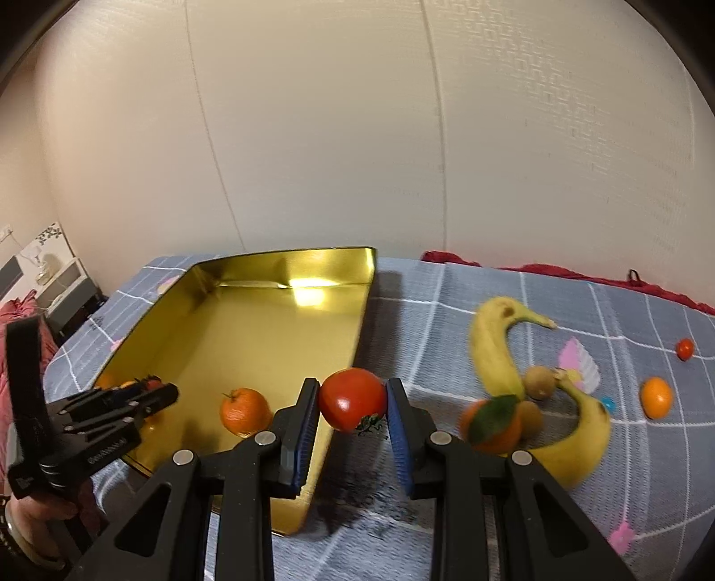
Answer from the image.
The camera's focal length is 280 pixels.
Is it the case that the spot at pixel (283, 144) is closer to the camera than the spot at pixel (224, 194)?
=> Yes.
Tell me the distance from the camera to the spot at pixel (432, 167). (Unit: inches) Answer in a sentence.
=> The camera is separated from the spot at pixel (432, 167) by 11.8 inches.
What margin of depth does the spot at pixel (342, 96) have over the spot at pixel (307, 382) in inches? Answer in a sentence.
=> The difference in camera distance, the spot at pixel (342, 96) minus the spot at pixel (307, 382), is 6.2 inches.
